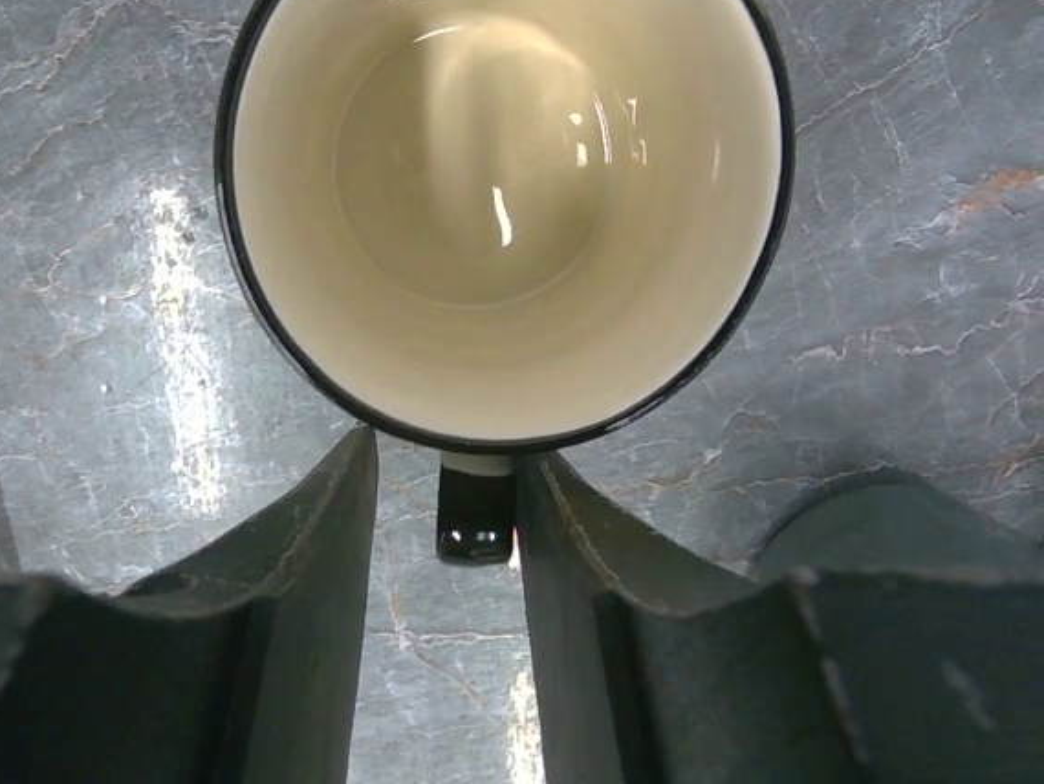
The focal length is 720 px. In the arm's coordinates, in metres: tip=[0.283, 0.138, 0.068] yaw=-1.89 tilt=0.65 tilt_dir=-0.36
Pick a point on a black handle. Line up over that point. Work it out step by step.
Black handle: at (477, 504)
Spot straight below the gripper: (445, 445)
Offset right in the picture ≈ 0.005 m
Offset up in the picture ≈ -0.006 m
Picture right, in the arm's axes = (cos(yaw), sin(yaw)) = (cos(-1.89), sin(-1.89)) = (-0.314, -0.949)
Picture up, in the arm's axes = (-sin(yaw), cos(yaw)) = (0.949, -0.314)
Move = offset right · picture right + offset up · picture up = 0.005 · (-0.314, -0.949) + (-0.006) · (0.949, -0.314) = (-0.007, -0.003) m
New position = tip + move = (0.283, 0.138) + (-0.007, -0.003) = (0.276, 0.135) m
Distance to move = √((-0.007)² + (-0.003)²) = 0.008 m
Already lined up (within 0.02 m)? 0.008 < 0.02, so yes
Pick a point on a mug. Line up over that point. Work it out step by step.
Mug: at (504, 141)
Spot straight below the gripper: (445, 445)
Offset right in the picture ≈ 0.015 m
Offset up in the picture ≈ 0.063 m
Picture right, in the arm's axes = (cos(yaw), sin(yaw)) = (cos(-1.89), sin(-1.89)) = (-0.314, -0.949)
Picture up, in the arm's axes = (-sin(yaw), cos(yaw)) = (0.949, -0.314)
Move = offset right · picture right + offset up · picture up = 0.015 · (-0.314, -0.949) + 0.063 · (0.949, -0.314) = (0.055, -0.034) m
New position = tip + move = (0.283, 0.138) + (0.055, -0.034) = (0.338, 0.104) m
Distance to move = √(0.055² + (-0.034)²) = 0.065 m
Already lined up (within 0.02 m)? 0.065 ≥ 0.02, so no
